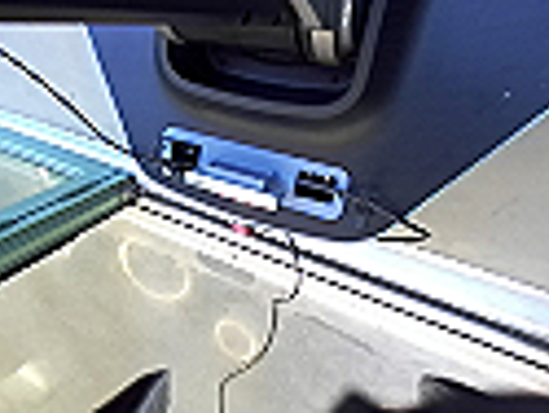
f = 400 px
From the lens, the socket panel seen at (234,182) is about 446 mm away.
From the lens, the spot at (362,177) is about 412 mm away.
From the lens, the spot at (204,169) is about 472 mm away.
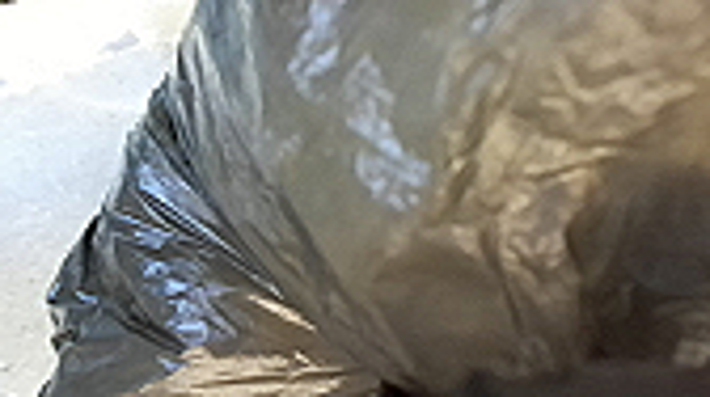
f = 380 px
From the lens, the spot at (52,187) is about 506 mm away.
From the lens, the spot at (44,158) is about 513 mm away.
From the lens, the spot at (44,221) is about 493 mm away.
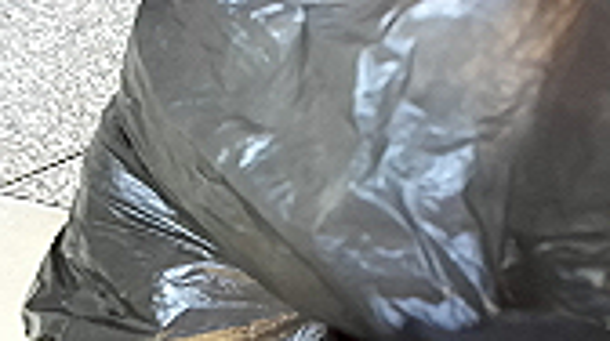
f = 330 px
From the lens, the spot at (41,52) is about 631 mm away.
From the lens, the spot at (52,143) is about 628 mm away.
From the lens, the spot at (5,52) is about 606 mm away.
